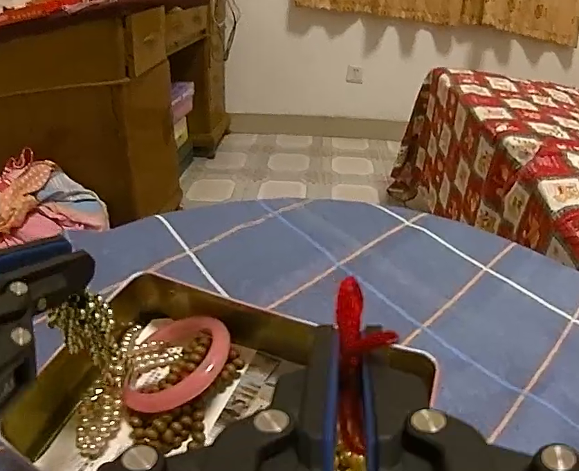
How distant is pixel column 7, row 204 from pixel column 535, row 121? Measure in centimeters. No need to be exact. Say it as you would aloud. One hundred twenty-seven centimetres.
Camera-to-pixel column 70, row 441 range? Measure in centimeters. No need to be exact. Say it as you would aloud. Twenty-one centimetres.
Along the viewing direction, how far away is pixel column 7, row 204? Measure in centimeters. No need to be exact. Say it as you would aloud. Ninety-three centimetres.
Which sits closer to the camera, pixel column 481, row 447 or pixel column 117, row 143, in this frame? Pixel column 481, row 447.
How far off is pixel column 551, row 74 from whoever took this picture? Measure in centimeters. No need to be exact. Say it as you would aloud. One hundred ninety centimetres.
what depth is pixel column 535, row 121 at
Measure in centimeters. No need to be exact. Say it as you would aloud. Seventy-six centimetres.
